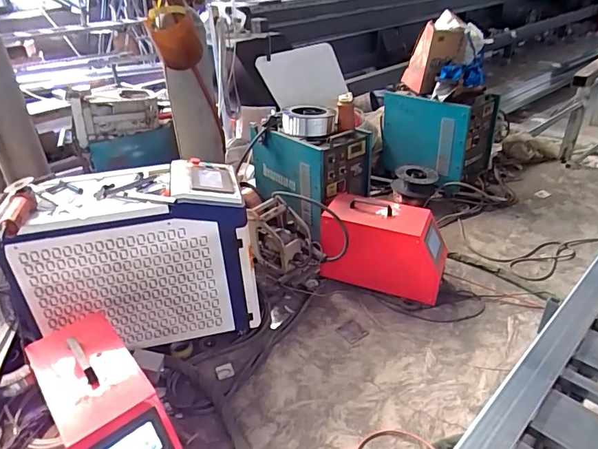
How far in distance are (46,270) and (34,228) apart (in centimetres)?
16.4

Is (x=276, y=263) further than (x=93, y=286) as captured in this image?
Yes

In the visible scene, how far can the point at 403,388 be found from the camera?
165.8 centimetres

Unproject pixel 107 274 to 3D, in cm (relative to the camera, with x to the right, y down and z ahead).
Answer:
(-68.7, 17.9, 157.0)

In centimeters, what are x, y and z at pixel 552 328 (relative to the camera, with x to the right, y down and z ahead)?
(40.7, 16.7, 71.6)

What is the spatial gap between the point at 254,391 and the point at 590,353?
124.4 centimetres

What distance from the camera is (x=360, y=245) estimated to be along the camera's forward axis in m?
2.015

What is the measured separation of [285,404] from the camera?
5.267ft

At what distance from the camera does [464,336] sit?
185.5cm

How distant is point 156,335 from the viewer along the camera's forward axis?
5.713 ft

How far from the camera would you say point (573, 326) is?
0.718m

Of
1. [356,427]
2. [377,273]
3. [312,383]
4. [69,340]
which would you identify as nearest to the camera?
[69,340]

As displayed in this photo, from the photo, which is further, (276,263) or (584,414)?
(276,263)

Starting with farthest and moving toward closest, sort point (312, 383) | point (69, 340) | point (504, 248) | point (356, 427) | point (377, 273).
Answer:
1. point (504, 248)
2. point (377, 273)
3. point (312, 383)
4. point (356, 427)
5. point (69, 340)

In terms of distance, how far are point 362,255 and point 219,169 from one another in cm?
75.3

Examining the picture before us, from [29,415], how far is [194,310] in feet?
2.225

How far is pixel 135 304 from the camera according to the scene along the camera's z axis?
5.452 ft

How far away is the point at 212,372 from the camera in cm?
176.0

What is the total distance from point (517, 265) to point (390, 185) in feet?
3.062

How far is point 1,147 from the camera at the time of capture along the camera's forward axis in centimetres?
209.8

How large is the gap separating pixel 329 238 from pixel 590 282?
1339 millimetres

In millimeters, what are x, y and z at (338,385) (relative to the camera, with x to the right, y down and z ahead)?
(151, 608, 1675)

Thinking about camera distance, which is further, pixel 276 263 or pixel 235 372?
pixel 276 263
